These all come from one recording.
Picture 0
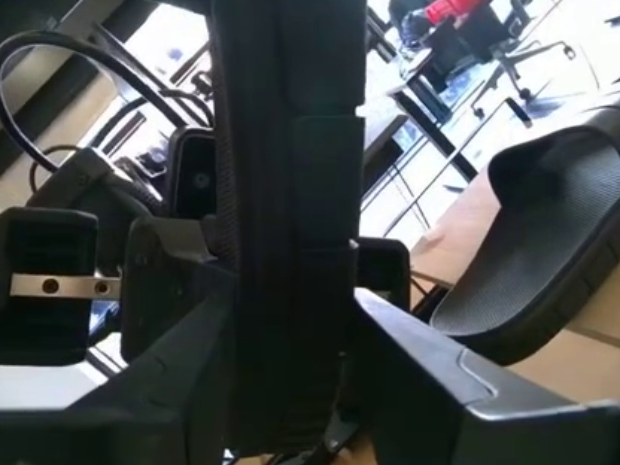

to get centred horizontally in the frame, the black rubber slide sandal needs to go left.
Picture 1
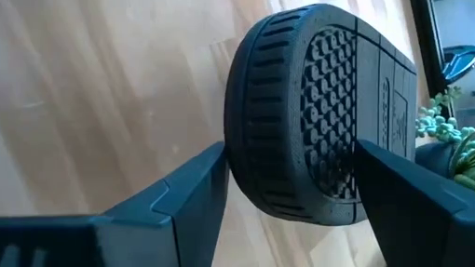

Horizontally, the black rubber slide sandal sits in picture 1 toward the right.
